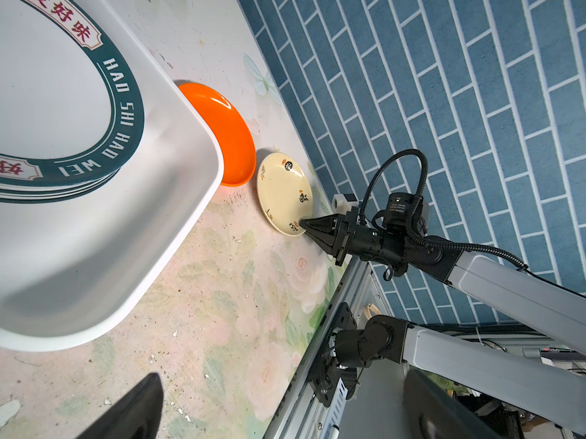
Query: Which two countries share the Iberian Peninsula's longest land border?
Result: Spain and Portugal share the longest land border on the Iberian Peninsula.
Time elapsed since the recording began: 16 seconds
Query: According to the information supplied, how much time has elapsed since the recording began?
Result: 16 seconds.
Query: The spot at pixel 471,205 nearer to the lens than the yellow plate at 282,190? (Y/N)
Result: N
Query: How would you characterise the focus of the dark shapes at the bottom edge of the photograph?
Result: Blurred and out of focus.
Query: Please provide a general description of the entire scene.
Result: A robotic workspace is shown, with a table covered in a floral-patterned surface set against a wall of blue brick-like tiles. A white tub holding plates with dark green rims stands on the table, and two smaller dishes lie next to it. Robotic arms with black grippers extend from the right, one of them reaching the edge of a dish.
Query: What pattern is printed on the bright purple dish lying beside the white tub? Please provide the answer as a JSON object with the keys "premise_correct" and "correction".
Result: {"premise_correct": false, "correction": "The dish beside the white tub is orange rather than purple, and it appears plain, with no printed pattern."}
